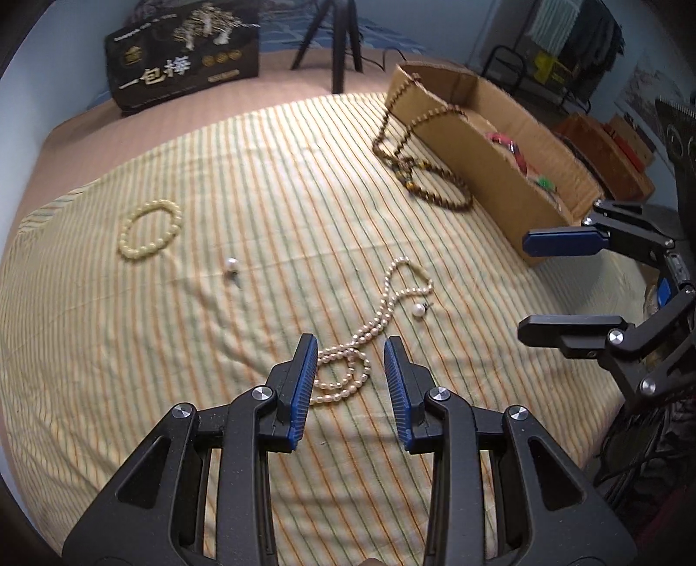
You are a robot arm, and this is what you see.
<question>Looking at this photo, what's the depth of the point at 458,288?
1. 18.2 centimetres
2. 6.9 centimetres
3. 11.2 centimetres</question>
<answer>1</answer>
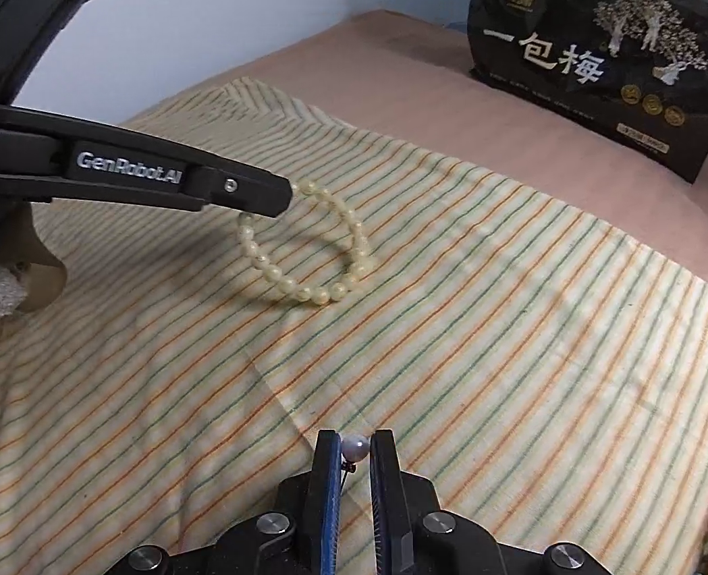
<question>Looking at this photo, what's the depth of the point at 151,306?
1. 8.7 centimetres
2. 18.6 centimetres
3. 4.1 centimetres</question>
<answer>2</answer>
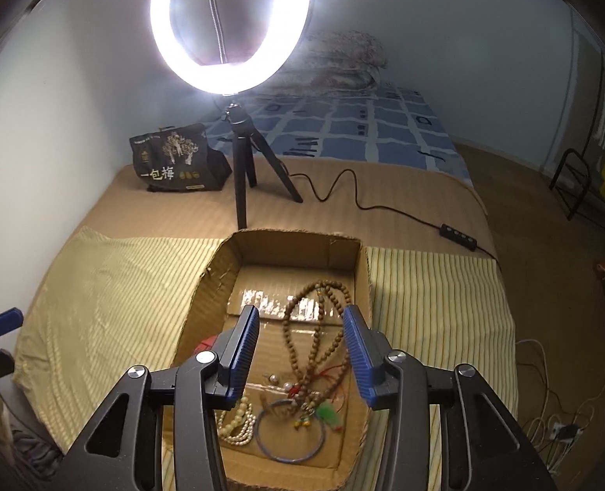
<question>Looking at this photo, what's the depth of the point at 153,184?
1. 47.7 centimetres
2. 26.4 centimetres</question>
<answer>1</answer>
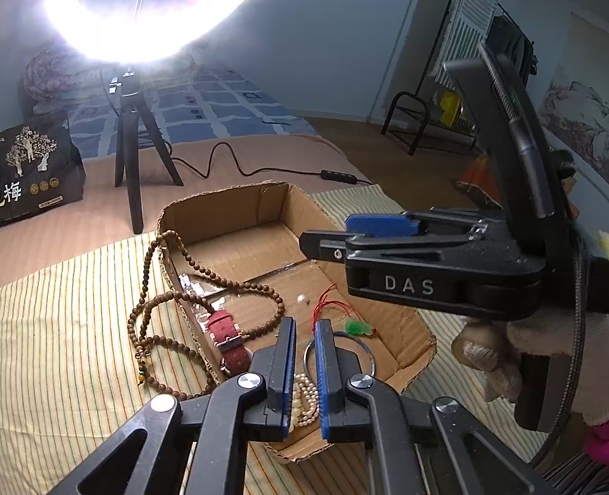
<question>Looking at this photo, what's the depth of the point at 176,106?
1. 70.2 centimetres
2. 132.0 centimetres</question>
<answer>1</answer>
